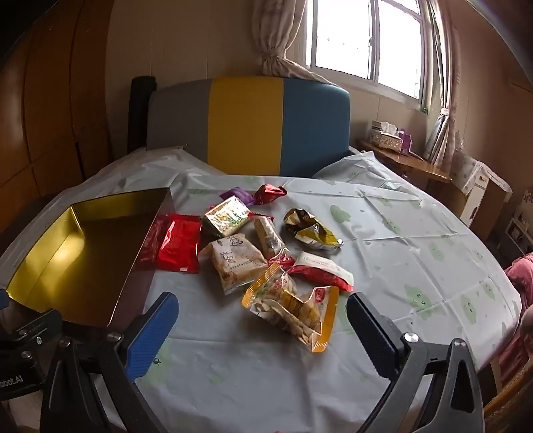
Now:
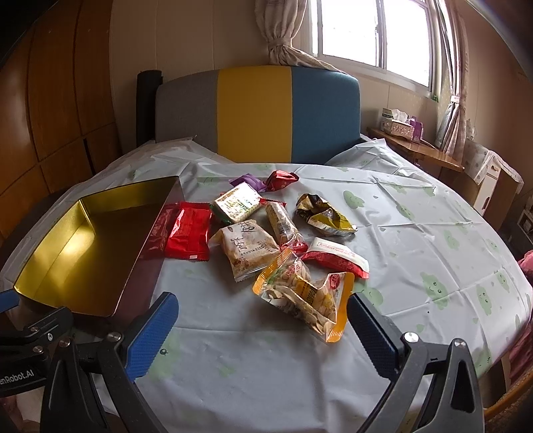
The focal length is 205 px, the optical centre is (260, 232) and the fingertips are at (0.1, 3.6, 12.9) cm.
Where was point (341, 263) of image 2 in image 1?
[326, 277]
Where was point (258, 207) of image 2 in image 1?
[246, 221]
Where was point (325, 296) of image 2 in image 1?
[311, 309]
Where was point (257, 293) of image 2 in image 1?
[246, 306]
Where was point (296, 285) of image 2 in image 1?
[283, 299]
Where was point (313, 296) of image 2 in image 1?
[299, 309]
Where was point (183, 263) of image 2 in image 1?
[173, 275]
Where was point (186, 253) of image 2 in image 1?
[177, 265]
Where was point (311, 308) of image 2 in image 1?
[297, 320]
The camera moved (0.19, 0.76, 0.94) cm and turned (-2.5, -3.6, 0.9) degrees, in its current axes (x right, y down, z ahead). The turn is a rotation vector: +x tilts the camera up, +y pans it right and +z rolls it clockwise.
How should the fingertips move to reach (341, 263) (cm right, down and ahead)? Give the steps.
Same point in image 1: (326, 277)
Lens distortion: small
Without the rotation = (326, 277) rotated by (2.5, 3.6, -0.9) degrees = (341, 267)
Parallax in y = 267 - 263 = 4 px, too small to triangulate
Depth ≈ 24.2 cm
Right of the camera ≈ 10.1 cm
Down from the camera ≈ 3.9 cm
Offset = (right, down, depth) - fingertips = (10.1, 3.9, 24.2) - (0.1, 3.6, 12.9) = (10.0, 0.3, 11.3) cm
Between the fingers? no
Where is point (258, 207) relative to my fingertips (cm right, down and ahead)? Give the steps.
Same point in image 1: (246, 221)
Lens distortion: small
Without the rotation = (246, 221) rotated by (2.5, 3.6, -0.9) degrees = (259, 212)
Parallax in y = 212 - 207 = 5 px, too small to triangulate
Depth ≈ 34.1 cm
Right of the camera = (x - centre x) × depth / focal length = (258 - 260) × 34.1 / 205 = -0.3 cm
Down from the camera = (y - centre y) × depth / focal length = (207 - 232) × 34.1 / 205 = -4.2 cm
Offset = (right, down, depth) - fingertips = (-0.3, -4.2, 34.1) - (0.1, 3.6, 12.9) = (-0.4, -7.8, 21.2) cm
Between the fingers? no
